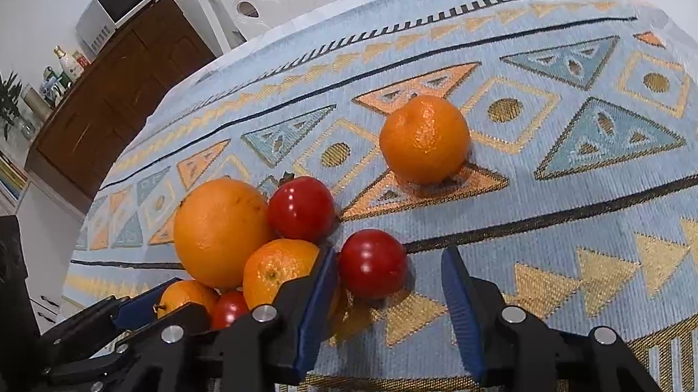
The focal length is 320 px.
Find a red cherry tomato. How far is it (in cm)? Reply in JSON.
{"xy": [373, 262], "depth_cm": 11.7}
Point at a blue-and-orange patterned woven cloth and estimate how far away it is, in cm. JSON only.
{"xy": [617, 198], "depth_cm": 11.1}
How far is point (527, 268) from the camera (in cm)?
11.3
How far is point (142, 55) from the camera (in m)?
1.117
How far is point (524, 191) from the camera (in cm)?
13.1
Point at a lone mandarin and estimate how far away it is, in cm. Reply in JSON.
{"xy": [423, 138], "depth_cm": 13.4}
